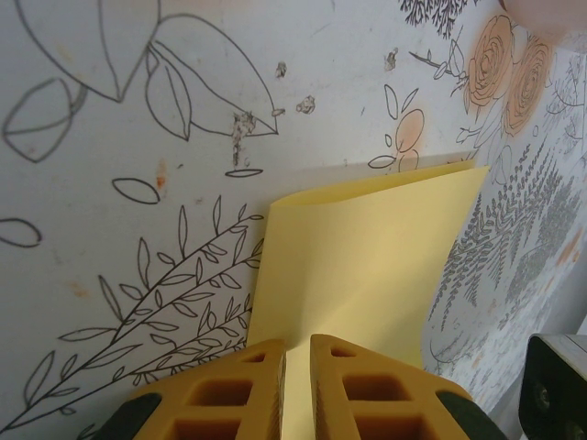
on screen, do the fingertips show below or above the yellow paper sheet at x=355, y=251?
below
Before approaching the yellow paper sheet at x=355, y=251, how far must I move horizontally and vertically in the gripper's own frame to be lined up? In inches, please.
right 0.6 inches, then up 0.9 inches
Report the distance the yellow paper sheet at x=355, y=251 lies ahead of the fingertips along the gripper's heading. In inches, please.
0.6 inches
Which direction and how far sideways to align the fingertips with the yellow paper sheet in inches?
right 0.6 inches
